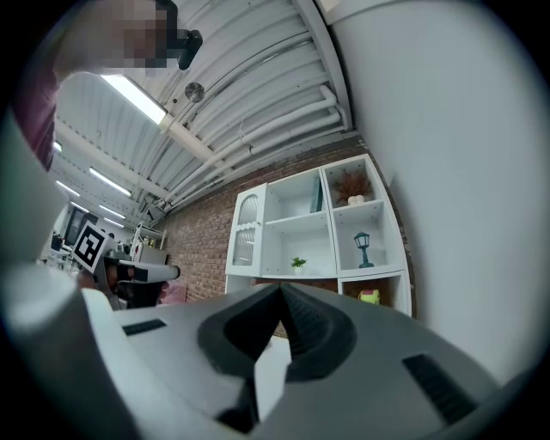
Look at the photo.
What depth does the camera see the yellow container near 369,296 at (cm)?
Approximately 43.6 cm.

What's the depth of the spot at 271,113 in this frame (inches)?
The camera is 51.1 in from the spot at 271,113.

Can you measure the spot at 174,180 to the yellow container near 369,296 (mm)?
Approximately 3477 mm.

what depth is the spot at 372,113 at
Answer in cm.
About 66.7 cm.

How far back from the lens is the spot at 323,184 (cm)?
I'd estimate 72.2 cm.

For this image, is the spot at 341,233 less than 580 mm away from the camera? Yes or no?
no

